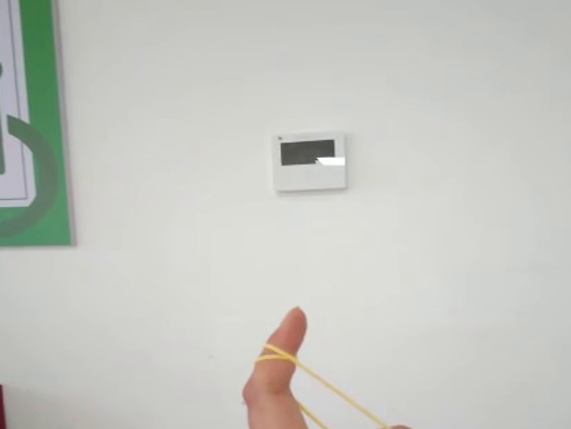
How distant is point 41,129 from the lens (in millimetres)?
603

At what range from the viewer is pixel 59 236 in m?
0.596

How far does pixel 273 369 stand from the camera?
0.524 feet

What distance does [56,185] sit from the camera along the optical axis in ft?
1.958

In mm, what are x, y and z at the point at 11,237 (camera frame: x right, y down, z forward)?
(-369, 47, 612)

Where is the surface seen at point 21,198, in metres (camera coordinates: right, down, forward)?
(-0.340, -0.020, 0.601)

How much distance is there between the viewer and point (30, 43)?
23.90 inches

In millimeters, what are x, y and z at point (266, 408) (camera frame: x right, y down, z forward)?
(-7, 96, 147)

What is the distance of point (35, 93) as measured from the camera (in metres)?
0.607

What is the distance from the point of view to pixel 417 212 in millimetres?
495

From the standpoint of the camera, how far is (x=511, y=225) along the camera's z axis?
18.62 inches

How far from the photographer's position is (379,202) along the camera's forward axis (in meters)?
0.507
